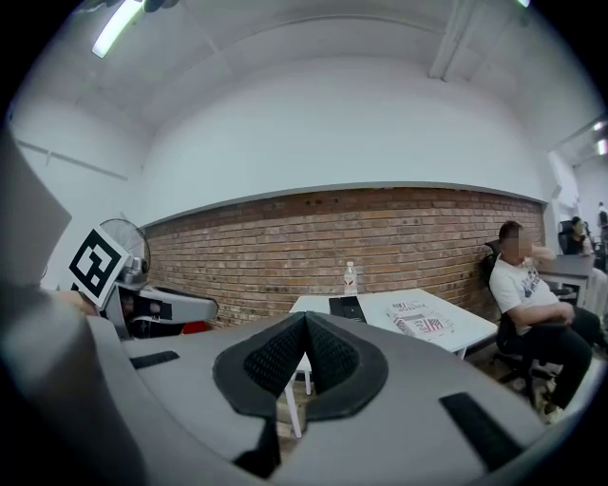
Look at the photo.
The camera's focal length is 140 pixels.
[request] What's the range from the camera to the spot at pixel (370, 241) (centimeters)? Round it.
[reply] 88 centimeters.
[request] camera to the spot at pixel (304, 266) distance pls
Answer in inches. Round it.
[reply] 38 inches.
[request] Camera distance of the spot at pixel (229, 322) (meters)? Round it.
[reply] 1.05 meters.
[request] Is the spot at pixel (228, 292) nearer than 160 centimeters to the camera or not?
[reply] Yes.
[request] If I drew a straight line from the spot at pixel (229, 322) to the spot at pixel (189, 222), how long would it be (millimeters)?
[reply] 1021 millimeters.
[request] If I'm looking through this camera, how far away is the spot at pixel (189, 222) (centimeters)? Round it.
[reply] 119 centimeters.
